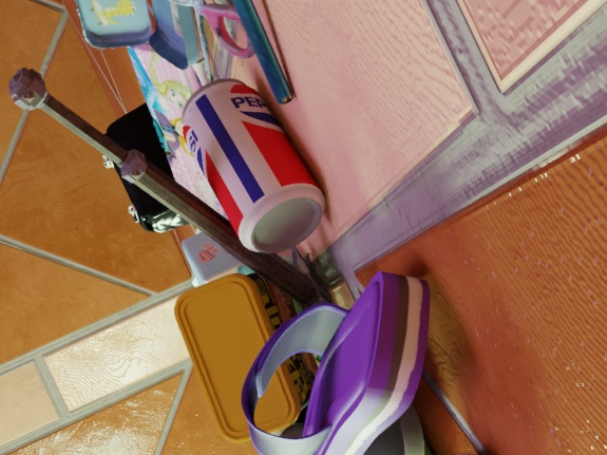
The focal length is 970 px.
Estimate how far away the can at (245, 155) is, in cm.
74.3
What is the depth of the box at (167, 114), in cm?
102.6
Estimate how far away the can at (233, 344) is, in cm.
82.3
